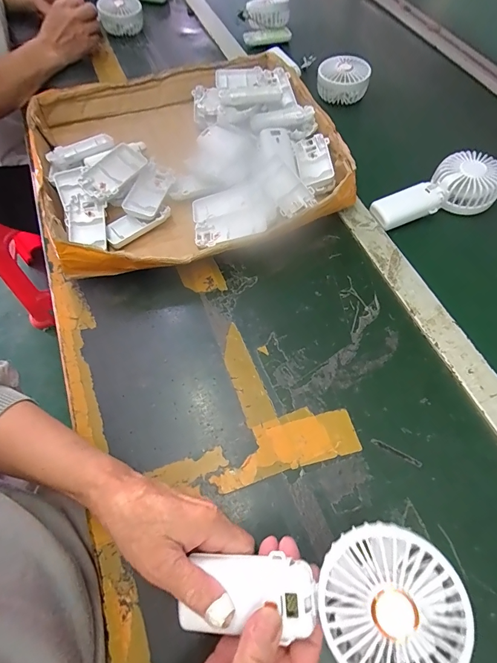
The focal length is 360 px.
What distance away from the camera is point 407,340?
414mm

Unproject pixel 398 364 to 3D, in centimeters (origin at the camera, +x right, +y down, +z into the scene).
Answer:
(16.9, 3.7, 40.1)

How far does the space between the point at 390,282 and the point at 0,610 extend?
458 mm

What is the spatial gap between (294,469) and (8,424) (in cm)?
25.5

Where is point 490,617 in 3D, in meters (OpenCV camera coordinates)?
(0.200, 0.236, 0.295)

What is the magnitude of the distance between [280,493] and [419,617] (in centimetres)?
14.8

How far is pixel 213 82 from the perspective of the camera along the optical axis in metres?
0.597

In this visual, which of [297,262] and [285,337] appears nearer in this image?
[285,337]

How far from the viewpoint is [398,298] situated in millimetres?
439

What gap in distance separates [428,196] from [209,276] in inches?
12.45

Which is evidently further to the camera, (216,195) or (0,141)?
(0,141)

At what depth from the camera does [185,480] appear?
34.7 cm

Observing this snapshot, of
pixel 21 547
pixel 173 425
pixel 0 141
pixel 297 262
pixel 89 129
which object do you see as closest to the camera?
pixel 21 547

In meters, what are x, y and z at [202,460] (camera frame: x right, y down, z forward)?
(-0.046, 0.129, 0.356)

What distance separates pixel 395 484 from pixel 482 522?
80 mm

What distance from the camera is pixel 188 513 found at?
0.263 meters

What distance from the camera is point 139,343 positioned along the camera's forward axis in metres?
0.417

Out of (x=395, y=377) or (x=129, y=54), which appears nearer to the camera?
(x=395, y=377)

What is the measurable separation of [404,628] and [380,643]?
0.017 meters

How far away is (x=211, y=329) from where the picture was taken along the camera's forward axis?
1.385ft

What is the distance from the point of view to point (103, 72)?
698mm

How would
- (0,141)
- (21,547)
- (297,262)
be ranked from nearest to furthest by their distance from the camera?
(21,547) < (297,262) < (0,141)

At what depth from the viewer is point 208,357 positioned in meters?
0.406
